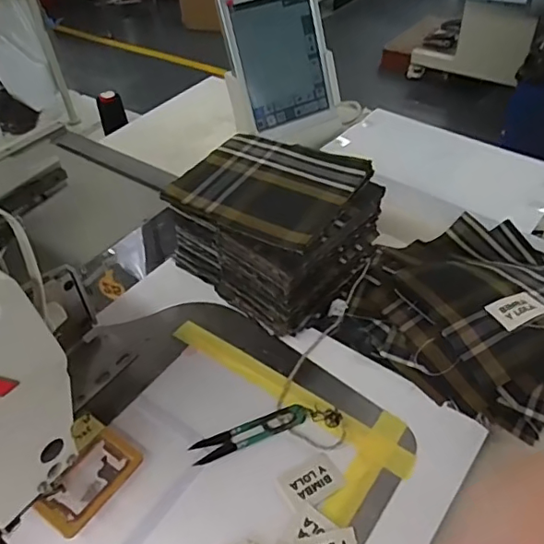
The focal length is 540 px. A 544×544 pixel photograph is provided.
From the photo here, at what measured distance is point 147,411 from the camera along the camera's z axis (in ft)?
1.65

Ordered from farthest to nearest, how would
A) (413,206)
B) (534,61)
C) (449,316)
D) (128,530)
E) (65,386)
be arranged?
(534,61)
(413,206)
(449,316)
(128,530)
(65,386)

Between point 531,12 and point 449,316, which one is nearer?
point 449,316

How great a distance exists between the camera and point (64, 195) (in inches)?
28.57

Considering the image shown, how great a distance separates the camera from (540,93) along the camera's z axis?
202.2cm

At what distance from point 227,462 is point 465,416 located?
0.21 metres

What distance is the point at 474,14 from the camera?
236.1 cm

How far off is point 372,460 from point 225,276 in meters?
0.23

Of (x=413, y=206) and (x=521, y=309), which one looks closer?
(x=521, y=309)

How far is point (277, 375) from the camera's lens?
20.62 inches

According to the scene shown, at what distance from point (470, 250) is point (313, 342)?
9.71 inches

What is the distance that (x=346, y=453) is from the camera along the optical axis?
460 millimetres

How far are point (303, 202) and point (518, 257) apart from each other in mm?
285

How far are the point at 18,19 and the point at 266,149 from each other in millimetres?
677

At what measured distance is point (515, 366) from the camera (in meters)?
0.50

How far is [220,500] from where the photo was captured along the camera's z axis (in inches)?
17.60

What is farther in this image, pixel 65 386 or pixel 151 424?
pixel 151 424

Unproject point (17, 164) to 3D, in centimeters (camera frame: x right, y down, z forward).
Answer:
(-38.8, -16.4, 82.7)

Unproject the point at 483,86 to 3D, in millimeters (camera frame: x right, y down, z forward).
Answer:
(1027, -902, 2635)

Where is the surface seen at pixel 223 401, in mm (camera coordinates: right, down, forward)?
(-45, 121, 509)

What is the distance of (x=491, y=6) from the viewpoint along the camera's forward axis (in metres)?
2.29

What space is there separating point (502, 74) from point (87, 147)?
7.450ft

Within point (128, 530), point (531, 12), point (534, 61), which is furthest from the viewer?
point (531, 12)
